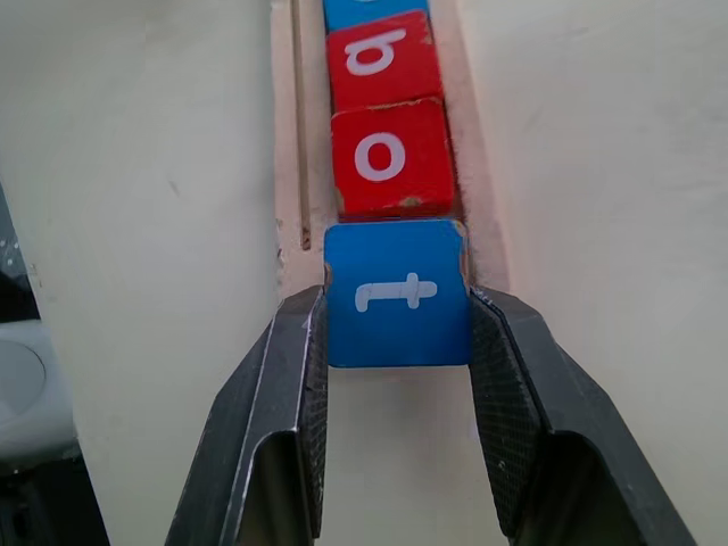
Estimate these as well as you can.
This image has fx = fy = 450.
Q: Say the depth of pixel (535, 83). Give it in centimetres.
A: 13.0 centimetres
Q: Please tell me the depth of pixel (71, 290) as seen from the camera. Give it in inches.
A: 5.8 inches
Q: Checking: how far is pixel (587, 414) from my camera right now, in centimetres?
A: 5.9 centimetres
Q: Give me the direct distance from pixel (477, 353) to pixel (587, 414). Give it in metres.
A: 0.031 metres
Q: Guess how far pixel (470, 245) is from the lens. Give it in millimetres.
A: 118 millimetres
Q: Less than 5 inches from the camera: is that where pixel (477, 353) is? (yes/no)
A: yes
